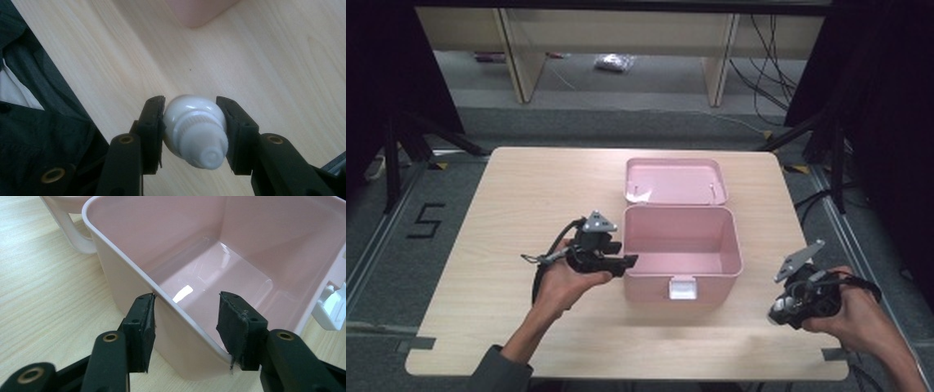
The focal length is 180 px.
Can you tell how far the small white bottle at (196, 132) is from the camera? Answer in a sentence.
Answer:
Looking through the camera, the small white bottle at (196, 132) is about 0.07 m away.
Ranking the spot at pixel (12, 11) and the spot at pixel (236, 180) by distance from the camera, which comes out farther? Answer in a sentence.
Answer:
When the spot at pixel (12, 11) and the spot at pixel (236, 180) are compared by camera distance, the farther is the spot at pixel (12, 11).
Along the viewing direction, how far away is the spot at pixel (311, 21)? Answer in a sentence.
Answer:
Along the camera's viewing axis, the spot at pixel (311, 21) is 0.20 m out.
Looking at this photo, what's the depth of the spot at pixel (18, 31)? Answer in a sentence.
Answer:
The range from the camera to the spot at pixel (18, 31) is 0.29 m.
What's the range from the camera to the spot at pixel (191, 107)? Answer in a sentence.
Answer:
The picture puts the spot at pixel (191, 107) at a depth of 0.08 m.
